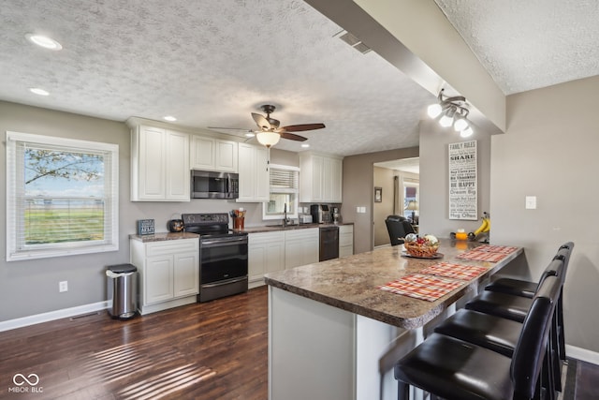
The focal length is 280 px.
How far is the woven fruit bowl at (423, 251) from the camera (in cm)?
211.5
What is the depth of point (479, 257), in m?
2.17
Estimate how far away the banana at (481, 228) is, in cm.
293.9
